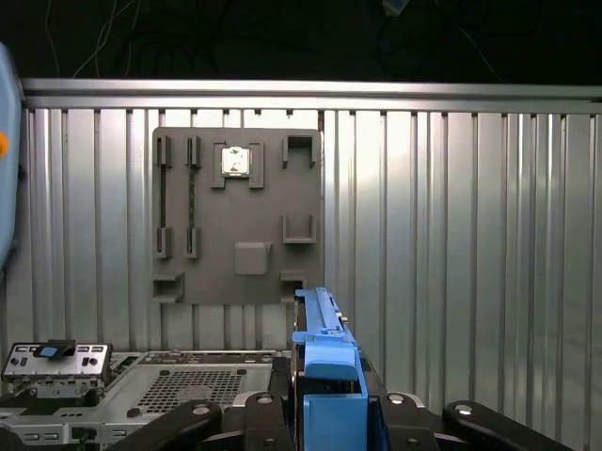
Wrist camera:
- the spot at pixel x=282, y=393 camera distance: 11.4 cm
- depth reading for the tabletop at x=451, y=236: 48.4 cm
- distance from camera to the disk at x=325, y=352: 12.8 cm
- deeper of the spot at pixel x=59, y=55 and the grey fixture plate at x=235, y=216: the spot at pixel x=59, y=55
